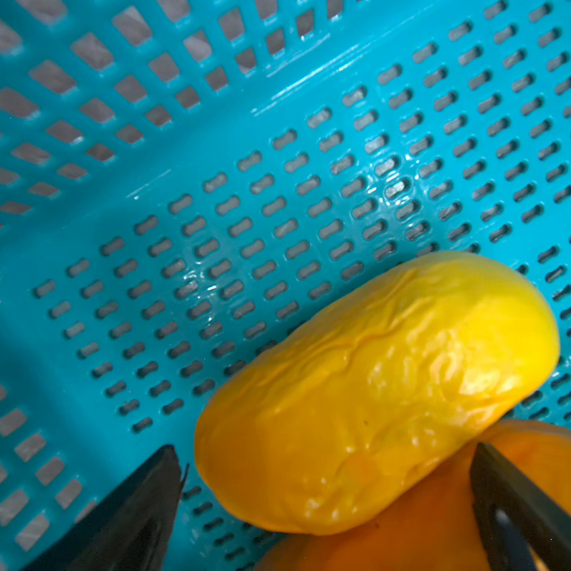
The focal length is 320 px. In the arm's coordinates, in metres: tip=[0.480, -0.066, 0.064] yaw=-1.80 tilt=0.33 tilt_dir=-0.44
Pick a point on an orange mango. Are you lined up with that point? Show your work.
Orange mango: pixel (438, 534)
Spot straight below the gripper: (328, 460)
Offset right in the picture ~ 0.028 m
Offset up in the picture ~ -0.012 m
Picture right, in the arm's axes = (cos(yaw), sin(yaw)) = (cos(-1.80), sin(-1.80)) = (-0.227, -0.974)
Picture up, in the arm's axes = (-sin(yaw), cos(yaw)) = (0.974, -0.227)
Move = offset right * picture right + offset up * picture up = 0.028 * (-0.227, -0.974) + (-0.012) * (0.974, -0.227) = (-0.018, -0.025) m
Goal = tip + move = (0.480, -0.066) + (-0.018, -0.025) = (0.462, -0.091) m
Length of the move = sqrt((-0.018)**2 + (-0.025)**2) = 0.031 m
Lined up (within 0.02 m)? 0.031 >= 0.02, so no
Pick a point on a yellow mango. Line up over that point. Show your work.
Yellow mango: pixel (374, 391)
Spot straight below the gripper: (328, 460)
Offset right in the picture ~ 0.012 m
Offset up in the picture ~ 0.023 m
Picture right, in the arm's axes = (cos(yaw), sin(yaw)) = (cos(-1.80), sin(-1.80)) = (-0.227, -0.974)
Picture up, in the arm's axes = (-sin(yaw), cos(yaw)) = (0.974, -0.227)
Move = offset right * picture right + offset up * picture up = 0.012 * (-0.227, -0.974) + 0.023 * (0.974, -0.227) = (0.020, -0.017) m
Goal = tip + move = (0.480, -0.066) + (0.020, -0.017) = (0.500, -0.083) m
Length of the move = sqrt(0.020**2 + (-0.017)**2) = 0.026 m
Already lined up (within 0.02 m)? 0.026 >= 0.02, so no
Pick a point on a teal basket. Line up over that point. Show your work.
Teal basket: pixel (326, 172)
Spot straight below the gripper: (328, 460)
Offset right in the picture ~ 0.003 m
Offset up in the picture ~ 0.085 m
Picture right, in the arm's axes = (cos(yaw), sin(yaw)) = (cos(-1.80), sin(-1.80)) = (-0.227, -0.974)
Picture up, in the arm's axes = (-sin(yaw), cos(yaw)) = (0.974, -0.227)
Move = offset right * picture right + offset up * picture up = 0.003 * (-0.227, -0.974) + 0.085 * (0.974, -0.227) = (0.082, -0.022) m
Goal = tip + move = (0.480, -0.066) + (0.082, -0.022) = (0.562, -0.088) m
Length of the move = sqrt(0.082**2 + (-0.022)**2) = 0.085 m
Already lined up (within 0.02 m)? 0.085 >= 0.02, so no
